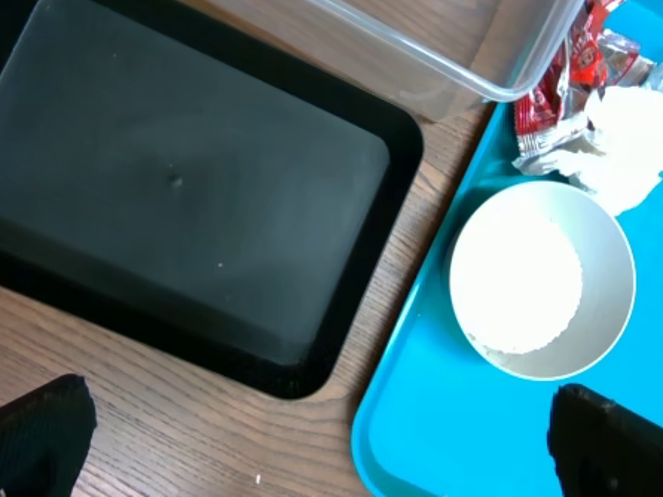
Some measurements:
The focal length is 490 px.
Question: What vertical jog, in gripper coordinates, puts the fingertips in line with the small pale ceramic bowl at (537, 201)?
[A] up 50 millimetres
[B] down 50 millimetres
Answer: [B]

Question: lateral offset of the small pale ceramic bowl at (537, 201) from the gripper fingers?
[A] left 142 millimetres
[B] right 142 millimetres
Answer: [B]

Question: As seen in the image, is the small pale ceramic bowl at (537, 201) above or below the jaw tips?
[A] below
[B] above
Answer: [B]

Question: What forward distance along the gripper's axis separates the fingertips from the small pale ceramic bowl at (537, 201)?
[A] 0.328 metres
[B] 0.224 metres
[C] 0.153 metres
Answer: [B]

